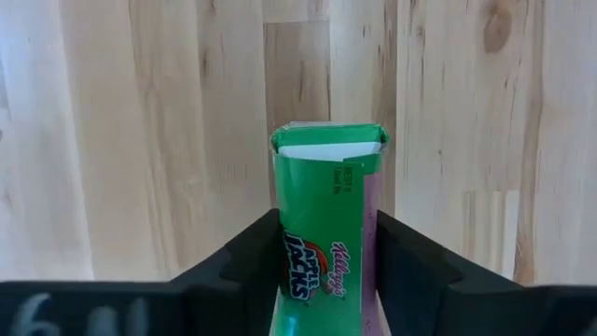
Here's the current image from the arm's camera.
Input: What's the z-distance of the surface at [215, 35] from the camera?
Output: 19.8cm
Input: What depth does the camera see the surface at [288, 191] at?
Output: 8.3cm
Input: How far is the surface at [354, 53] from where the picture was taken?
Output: 19.9cm
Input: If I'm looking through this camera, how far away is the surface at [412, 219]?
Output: 21.5cm
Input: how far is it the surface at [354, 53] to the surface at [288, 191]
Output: 14.8cm
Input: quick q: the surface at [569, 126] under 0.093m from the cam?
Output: no
